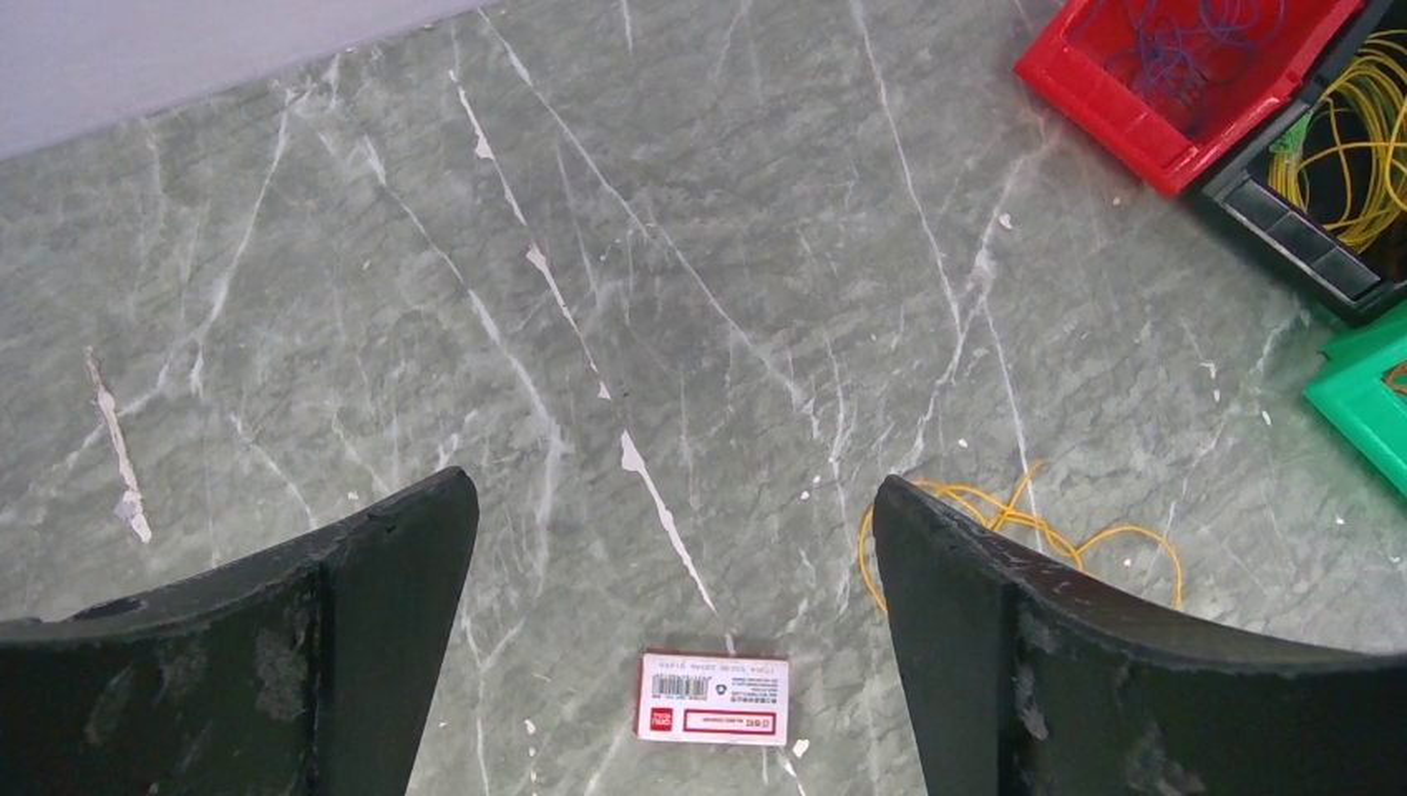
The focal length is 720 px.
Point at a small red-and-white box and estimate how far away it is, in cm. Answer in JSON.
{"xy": [710, 695], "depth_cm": 32.9}
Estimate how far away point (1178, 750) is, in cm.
5.6
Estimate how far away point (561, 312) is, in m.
0.384
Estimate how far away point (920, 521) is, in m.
0.118
